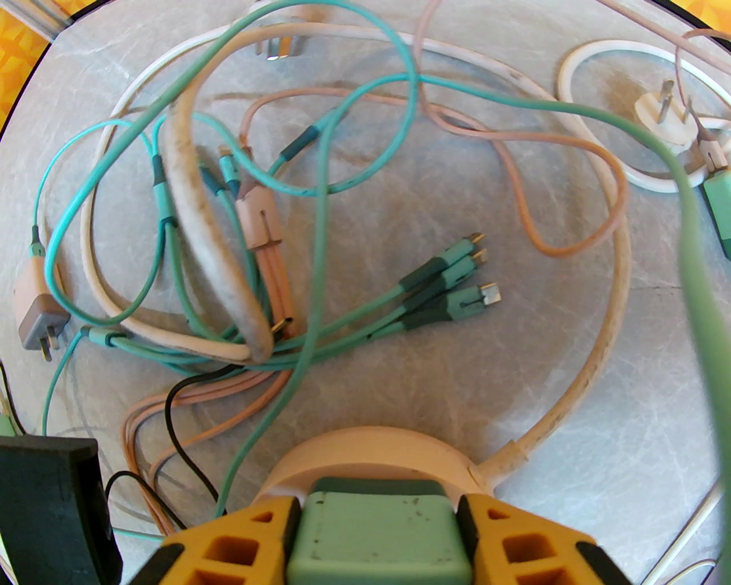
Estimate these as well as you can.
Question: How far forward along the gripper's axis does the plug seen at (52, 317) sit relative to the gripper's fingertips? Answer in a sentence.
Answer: The forward distance from the fingertips along the gripper's axis to the plug seen at (52, 317) is 8.7 cm.

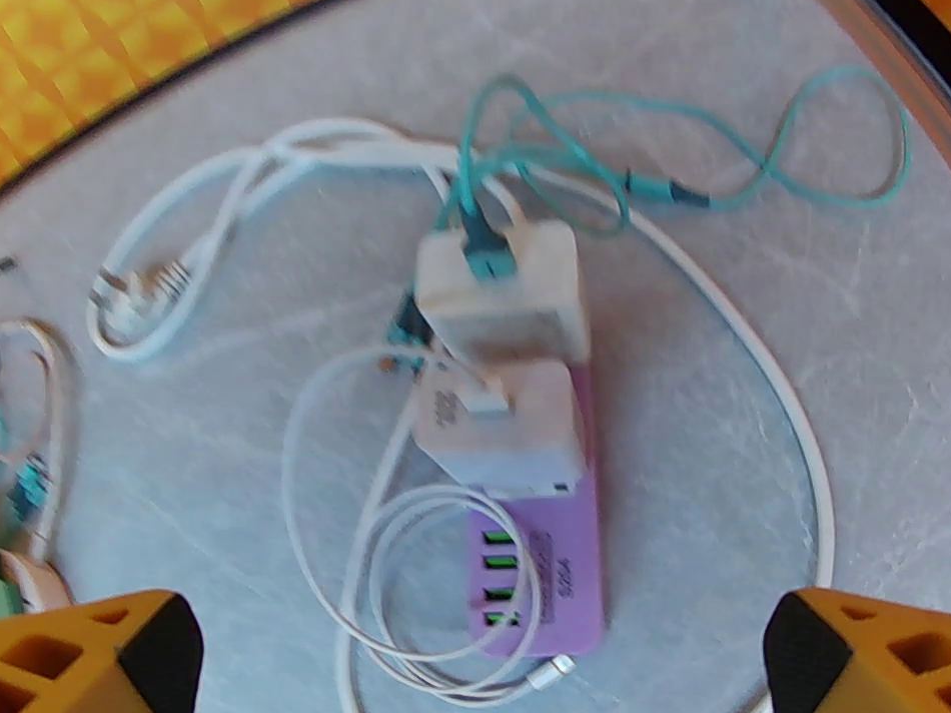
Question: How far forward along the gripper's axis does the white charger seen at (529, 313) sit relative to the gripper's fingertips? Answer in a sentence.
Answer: The forward distance from the fingertips along the gripper's axis to the white charger seen at (529, 313) is 13.2 cm.

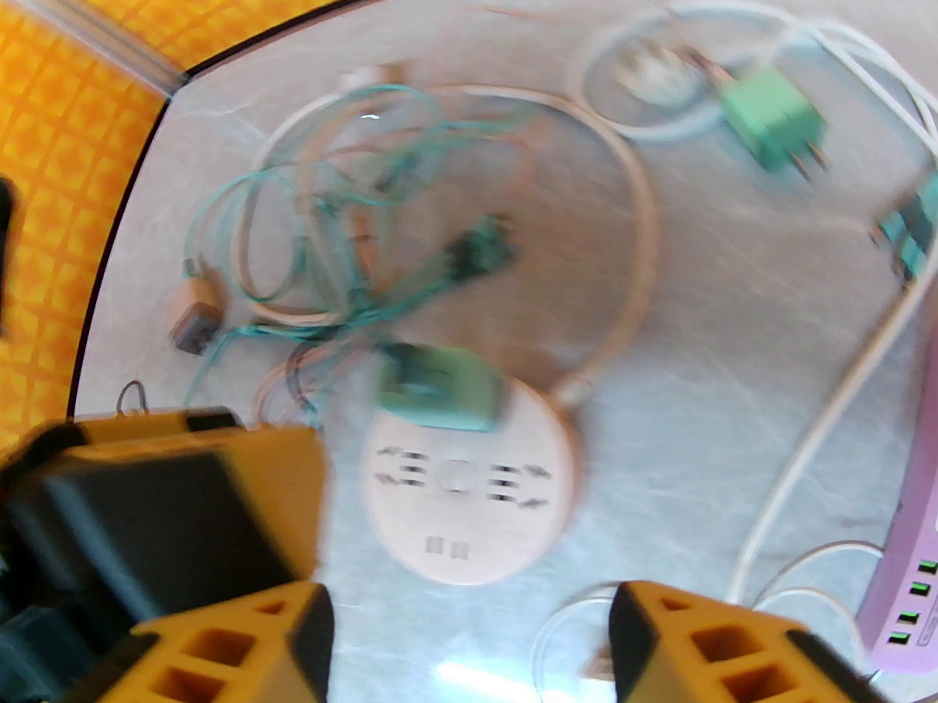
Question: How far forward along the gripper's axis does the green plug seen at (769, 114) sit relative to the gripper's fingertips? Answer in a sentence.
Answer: The forward distance from the fingertips along the gripper's axis to the green plug seen at (769, 114) is 16.6 cm.

